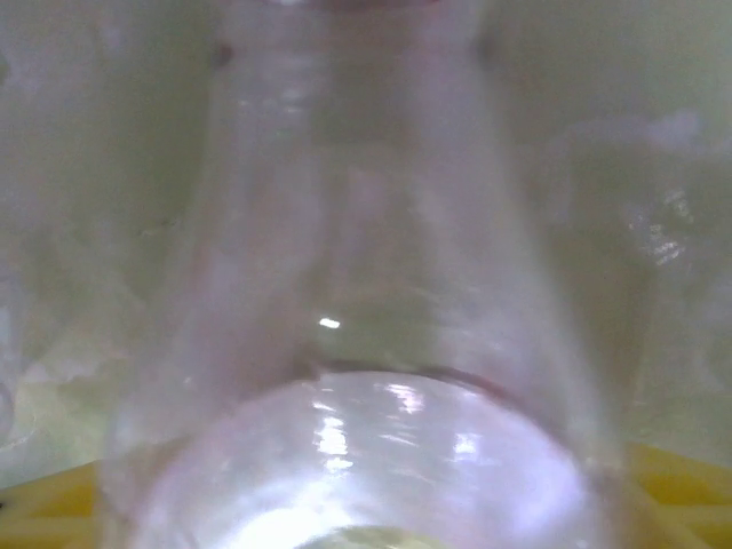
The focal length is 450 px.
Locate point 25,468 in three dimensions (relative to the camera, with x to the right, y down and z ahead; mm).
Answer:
(-96, 54, 123)

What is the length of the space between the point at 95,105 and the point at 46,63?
11 millimetres

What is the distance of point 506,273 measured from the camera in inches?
3.14

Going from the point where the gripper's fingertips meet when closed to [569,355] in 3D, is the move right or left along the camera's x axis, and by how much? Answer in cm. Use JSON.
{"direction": "right", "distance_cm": 3.6}

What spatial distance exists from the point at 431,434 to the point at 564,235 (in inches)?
1.98

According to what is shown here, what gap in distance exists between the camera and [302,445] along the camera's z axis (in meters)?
0.10

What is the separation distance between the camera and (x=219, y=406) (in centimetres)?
10.3

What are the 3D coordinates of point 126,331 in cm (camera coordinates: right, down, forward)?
(-5.4, 1.2, 9.9)

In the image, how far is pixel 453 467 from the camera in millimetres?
98

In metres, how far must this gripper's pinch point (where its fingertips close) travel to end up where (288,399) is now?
0.02

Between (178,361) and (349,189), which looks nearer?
(349,189)

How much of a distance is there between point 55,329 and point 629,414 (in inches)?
4.94

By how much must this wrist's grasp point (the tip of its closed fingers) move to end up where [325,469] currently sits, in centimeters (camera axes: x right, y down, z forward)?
(-1.2, 0.9, 1.1)

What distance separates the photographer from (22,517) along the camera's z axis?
6.1 centimetres

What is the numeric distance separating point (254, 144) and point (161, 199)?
22 millimetres

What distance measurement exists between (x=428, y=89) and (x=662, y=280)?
0.05 m

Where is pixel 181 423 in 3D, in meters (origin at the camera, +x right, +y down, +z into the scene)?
(-0.045, 0.036, 0.106)

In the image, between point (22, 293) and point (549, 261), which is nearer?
point (549, 261)

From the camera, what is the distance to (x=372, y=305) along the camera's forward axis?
0.09m

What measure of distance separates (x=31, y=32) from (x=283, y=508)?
11.0cm

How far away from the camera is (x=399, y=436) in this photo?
9.8cm

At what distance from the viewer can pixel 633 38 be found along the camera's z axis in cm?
6.4

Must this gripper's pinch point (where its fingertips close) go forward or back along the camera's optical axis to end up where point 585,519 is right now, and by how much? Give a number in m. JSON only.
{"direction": "back", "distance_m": 0.022}

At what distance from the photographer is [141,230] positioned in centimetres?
8.9

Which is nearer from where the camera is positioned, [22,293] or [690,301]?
[690,301]
